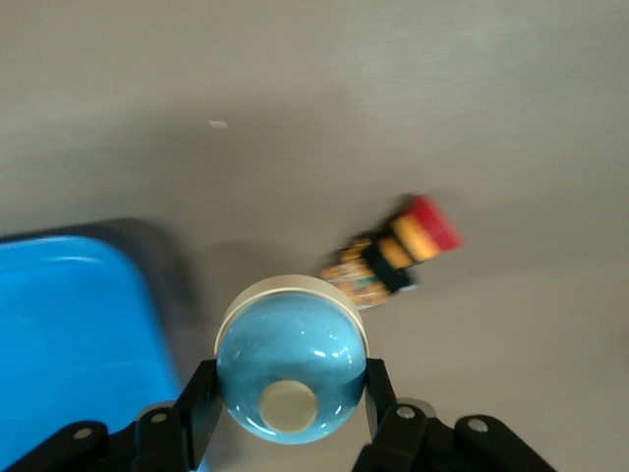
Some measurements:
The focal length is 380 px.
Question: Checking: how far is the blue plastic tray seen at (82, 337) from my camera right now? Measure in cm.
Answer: about 26.2 centimetres

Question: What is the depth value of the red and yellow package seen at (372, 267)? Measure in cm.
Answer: about 22.1 centimetres

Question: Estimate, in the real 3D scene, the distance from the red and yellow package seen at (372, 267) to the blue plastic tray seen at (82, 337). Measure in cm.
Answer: about 20.6 centimetres

